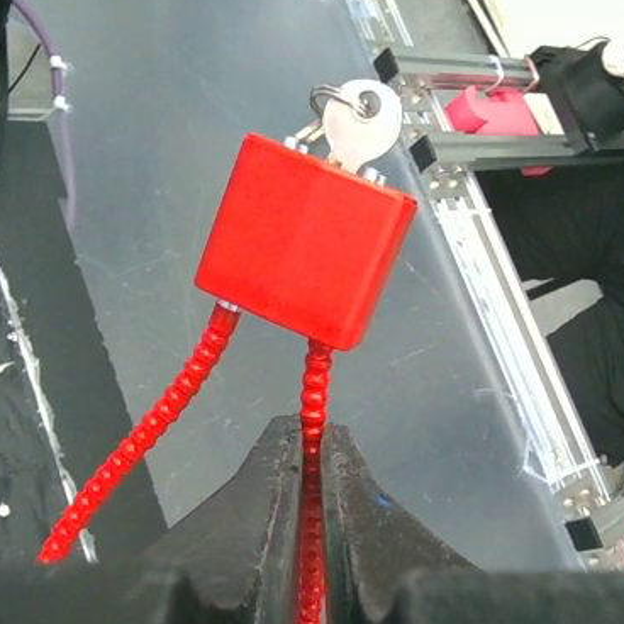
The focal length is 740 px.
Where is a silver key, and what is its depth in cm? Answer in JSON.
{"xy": [362, 134], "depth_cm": 13.5}
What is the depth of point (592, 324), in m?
1.05
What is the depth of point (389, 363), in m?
0.65
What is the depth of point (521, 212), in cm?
103.8
